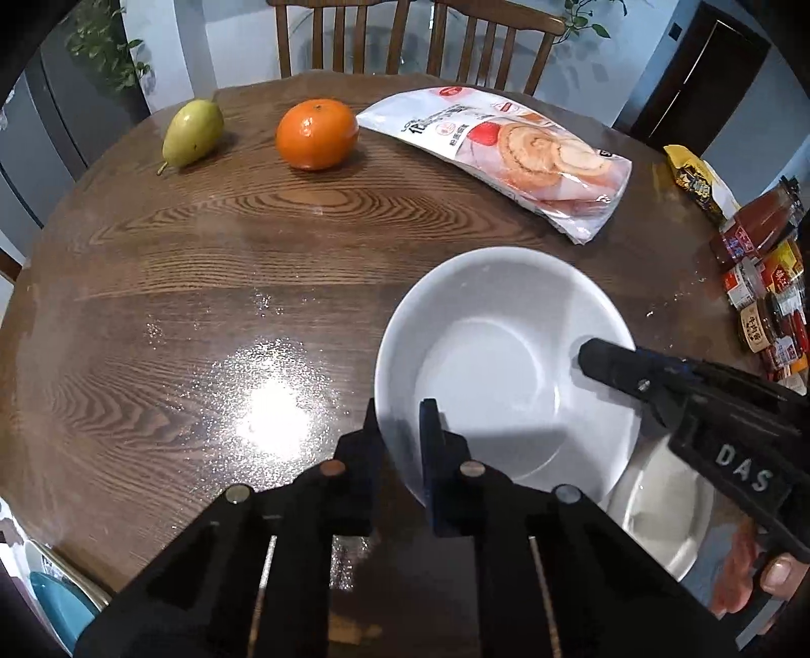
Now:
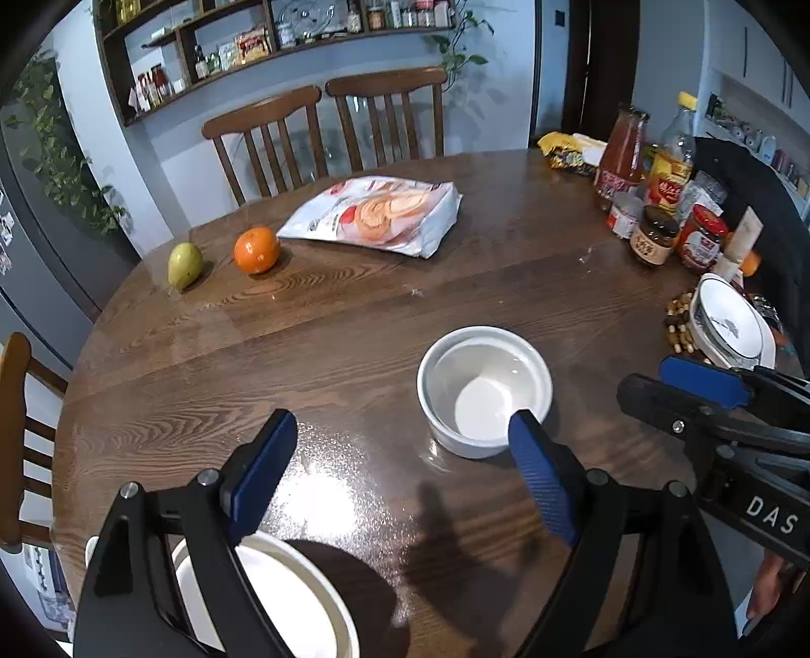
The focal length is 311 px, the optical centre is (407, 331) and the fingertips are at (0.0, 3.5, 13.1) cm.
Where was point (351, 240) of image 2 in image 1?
[480, 171]
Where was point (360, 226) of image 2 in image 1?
[506, 159]
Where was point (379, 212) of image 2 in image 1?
[543, 153]
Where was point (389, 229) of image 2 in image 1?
[556, 184]
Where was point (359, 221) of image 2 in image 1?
[505, 150]
